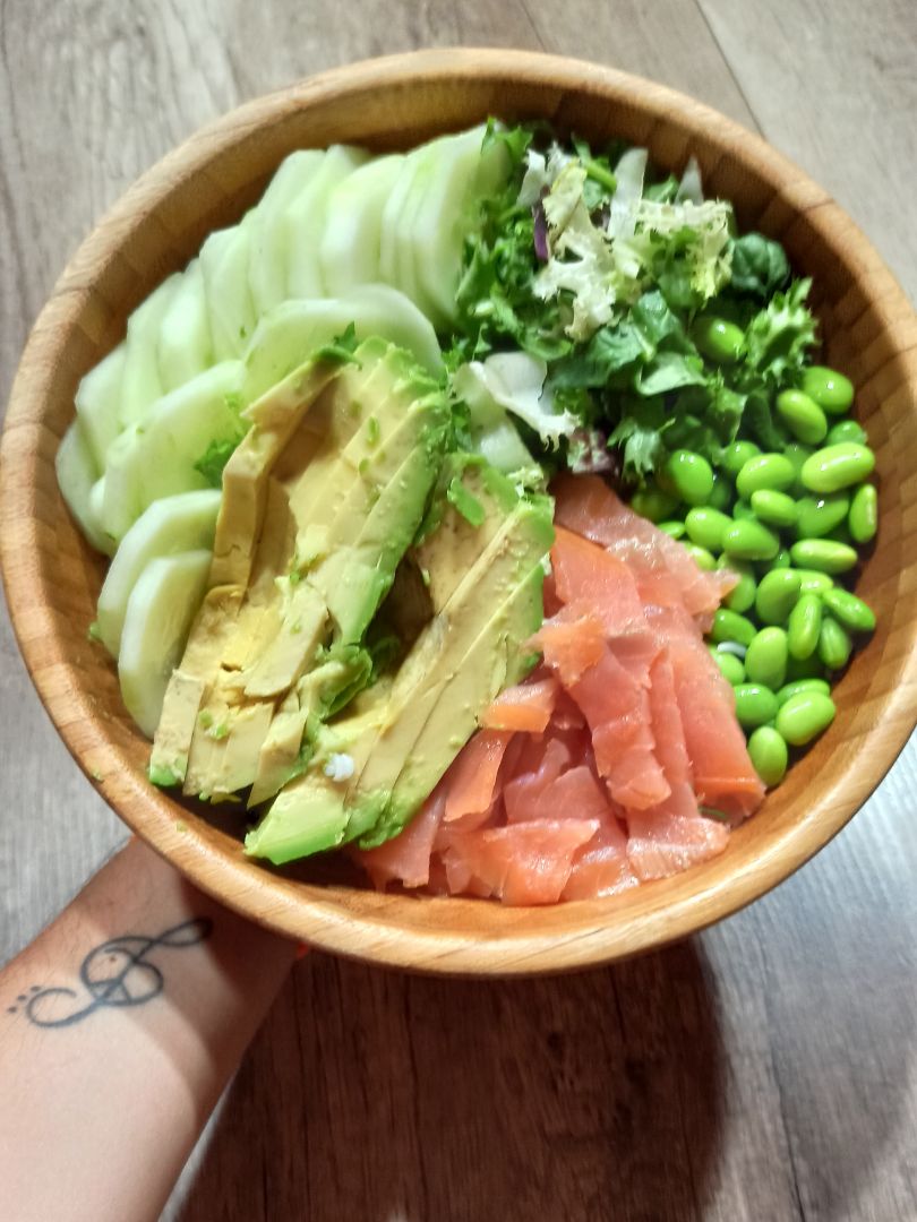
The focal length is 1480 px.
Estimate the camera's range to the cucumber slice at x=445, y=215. The z-distance from the camera to the cucumber slice at x=445, y=215 is 13.8 inches.
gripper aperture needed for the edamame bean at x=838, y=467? To grasp the edamame bean at x=838, y=467, the gripper must open about 0.4 inches.
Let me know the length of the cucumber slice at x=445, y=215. Measured end to end, the cucumber slice at x=445, y=215 is approximately 1.8 inches.
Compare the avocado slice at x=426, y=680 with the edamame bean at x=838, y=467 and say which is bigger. For the avocado slice at x=426, y=680 versus the edamame bean at x=838, y=467, the larger object is the avocado slice.
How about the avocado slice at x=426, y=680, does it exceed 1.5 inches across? no
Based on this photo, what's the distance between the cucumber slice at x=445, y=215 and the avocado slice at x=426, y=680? The vector from the cucumber slice at x=445, y=215 to the avocado slice at x=426, y=680 has a length of 4.4 inches.
